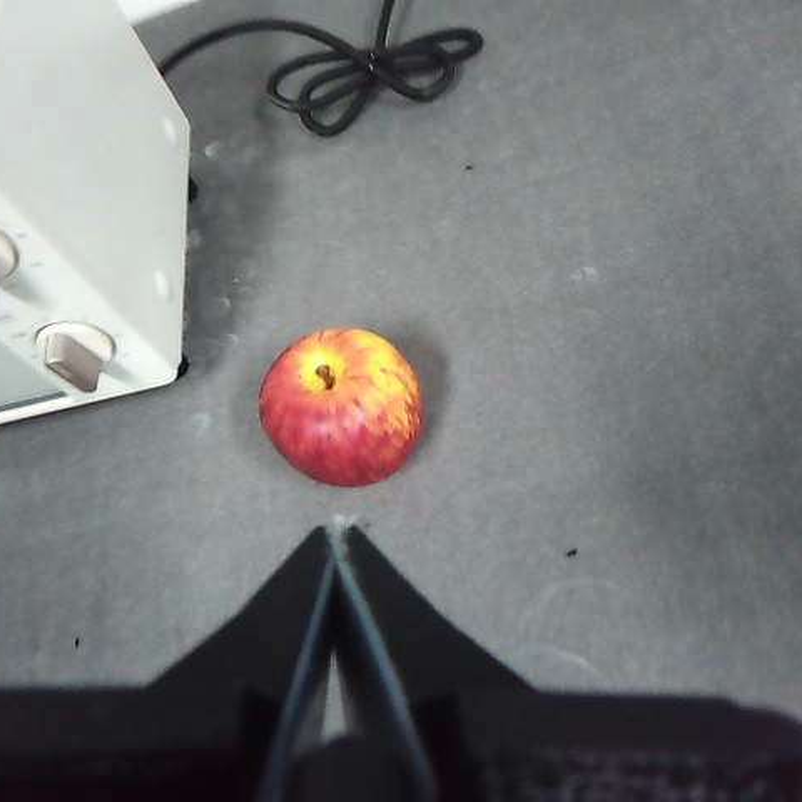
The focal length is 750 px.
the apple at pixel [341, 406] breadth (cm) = 7.5
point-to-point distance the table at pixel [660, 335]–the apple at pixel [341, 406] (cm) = 16.9
